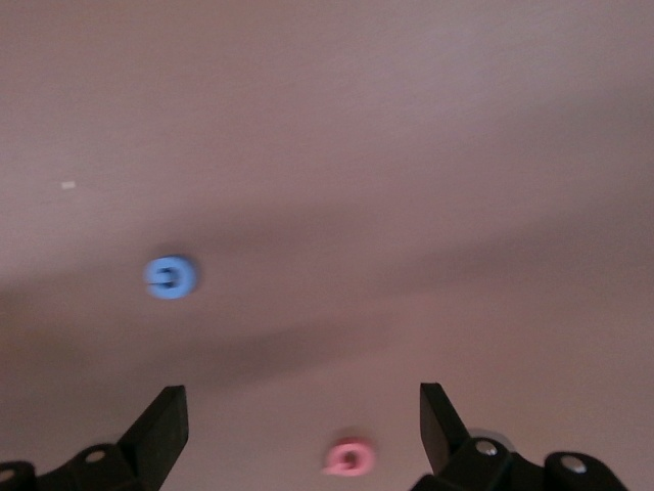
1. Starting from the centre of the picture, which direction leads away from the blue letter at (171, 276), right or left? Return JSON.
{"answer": "right"}
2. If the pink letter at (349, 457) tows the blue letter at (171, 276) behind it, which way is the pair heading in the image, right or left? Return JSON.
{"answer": "right"}
